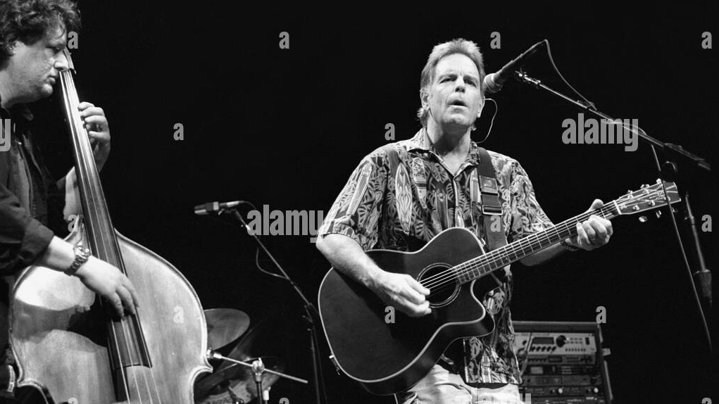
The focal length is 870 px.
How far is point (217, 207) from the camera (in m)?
3.184
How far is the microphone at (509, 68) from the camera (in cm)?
326.2
